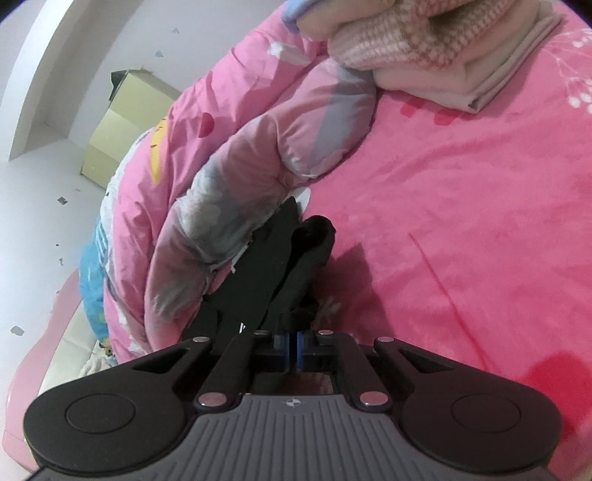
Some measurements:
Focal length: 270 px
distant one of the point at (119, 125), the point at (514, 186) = The point at (119, 125)
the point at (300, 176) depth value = 46 centimetres
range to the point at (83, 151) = 202 centimetres
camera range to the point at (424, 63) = 19 centimetres
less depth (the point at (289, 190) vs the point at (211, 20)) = The point at (289, 190)
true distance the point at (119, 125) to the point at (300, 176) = 204 centimetres
